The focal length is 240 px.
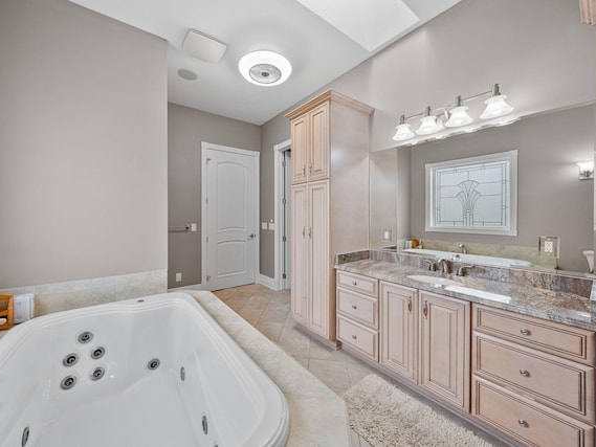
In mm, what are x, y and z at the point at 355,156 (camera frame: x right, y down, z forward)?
(529, -627, 2326)

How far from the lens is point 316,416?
2.71 ft

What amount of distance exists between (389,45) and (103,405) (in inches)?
134

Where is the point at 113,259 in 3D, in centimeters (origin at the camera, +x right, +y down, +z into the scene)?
(-143, 28, 181)

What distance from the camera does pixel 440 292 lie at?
1.52 metres

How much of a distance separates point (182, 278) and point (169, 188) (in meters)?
1.28

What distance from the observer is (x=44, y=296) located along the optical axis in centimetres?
155

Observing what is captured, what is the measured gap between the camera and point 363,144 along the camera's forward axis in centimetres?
239

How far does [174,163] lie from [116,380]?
2.60 meters

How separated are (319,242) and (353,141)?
99 cm

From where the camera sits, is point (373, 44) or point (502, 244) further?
point (373, 44)

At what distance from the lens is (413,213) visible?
2.19 meters

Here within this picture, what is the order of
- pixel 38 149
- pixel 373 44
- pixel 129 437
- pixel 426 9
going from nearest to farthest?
pixel 129 437 → pixel 38 149 → pixel 426 9 → pixel 373 44

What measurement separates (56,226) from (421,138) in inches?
110

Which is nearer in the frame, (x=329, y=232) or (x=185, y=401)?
(x=185, y=401)

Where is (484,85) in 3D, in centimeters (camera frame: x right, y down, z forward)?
(126, -94, 174)

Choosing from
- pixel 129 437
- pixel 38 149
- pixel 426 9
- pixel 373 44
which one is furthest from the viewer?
pixel 373 44

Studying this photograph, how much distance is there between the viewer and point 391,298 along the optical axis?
1.78 m

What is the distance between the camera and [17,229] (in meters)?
1.47

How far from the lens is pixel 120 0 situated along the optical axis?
5.43 feet

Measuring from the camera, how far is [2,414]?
97 cm

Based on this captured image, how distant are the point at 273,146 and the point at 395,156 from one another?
80.6 inches

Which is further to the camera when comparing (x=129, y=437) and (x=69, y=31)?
(x=69, y=31)
